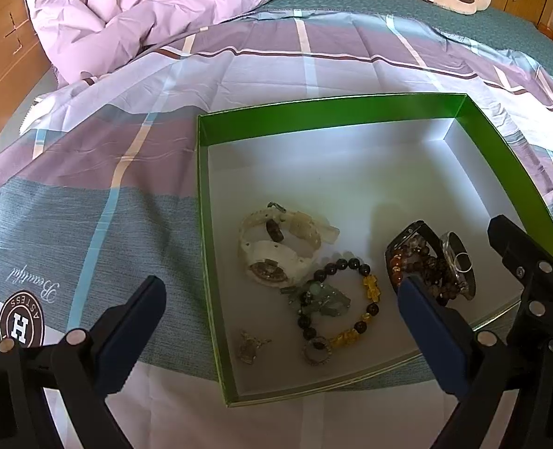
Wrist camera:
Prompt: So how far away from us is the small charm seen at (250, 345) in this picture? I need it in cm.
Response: 19.2 centimetres

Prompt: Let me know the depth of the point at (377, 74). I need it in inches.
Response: 14.0 inches

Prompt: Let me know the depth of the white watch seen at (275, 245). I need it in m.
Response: 0.191 metres

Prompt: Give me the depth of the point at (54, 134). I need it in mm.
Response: 279 millimetres

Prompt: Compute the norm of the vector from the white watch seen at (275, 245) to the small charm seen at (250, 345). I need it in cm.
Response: 7.5 centimetres

